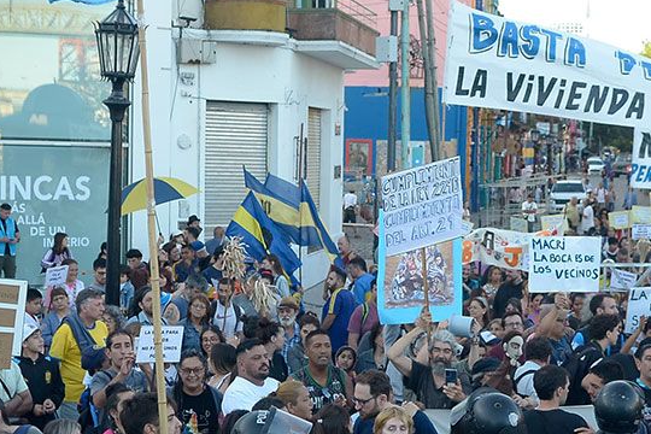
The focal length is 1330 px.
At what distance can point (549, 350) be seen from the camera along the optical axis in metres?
8.80

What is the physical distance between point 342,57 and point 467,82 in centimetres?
1655

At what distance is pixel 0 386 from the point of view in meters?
9.12

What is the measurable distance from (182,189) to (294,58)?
11017 mm

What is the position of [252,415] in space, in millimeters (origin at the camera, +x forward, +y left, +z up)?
(5968, 325, -888)

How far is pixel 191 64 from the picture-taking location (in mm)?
25075

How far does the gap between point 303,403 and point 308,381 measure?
226 centimetres

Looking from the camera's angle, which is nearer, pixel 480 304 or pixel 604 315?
pixel 604 315

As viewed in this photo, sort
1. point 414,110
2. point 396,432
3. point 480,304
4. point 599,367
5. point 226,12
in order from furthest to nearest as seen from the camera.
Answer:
point 414,110 → point 226,12 → point 480,304 → point 599,367 → point 396,432

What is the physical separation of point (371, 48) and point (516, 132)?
142ft

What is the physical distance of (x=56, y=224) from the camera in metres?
21.7

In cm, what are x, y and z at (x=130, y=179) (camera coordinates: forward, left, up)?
(2326, 333, 65)

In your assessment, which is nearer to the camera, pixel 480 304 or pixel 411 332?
pixel 411 332

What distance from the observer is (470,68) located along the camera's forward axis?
11.6m

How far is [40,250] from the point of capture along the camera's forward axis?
2154 cm

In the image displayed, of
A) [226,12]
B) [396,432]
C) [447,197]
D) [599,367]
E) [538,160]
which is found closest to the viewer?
[396,432]

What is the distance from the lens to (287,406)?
758 centimetres

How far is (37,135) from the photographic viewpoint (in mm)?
21719

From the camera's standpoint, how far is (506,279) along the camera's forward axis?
1725 cm

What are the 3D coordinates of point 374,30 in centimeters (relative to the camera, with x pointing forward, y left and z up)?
(2996, -110, 417)

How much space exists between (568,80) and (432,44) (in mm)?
12856

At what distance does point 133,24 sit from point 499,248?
365 inches

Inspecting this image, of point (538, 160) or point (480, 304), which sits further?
point (538, 160)
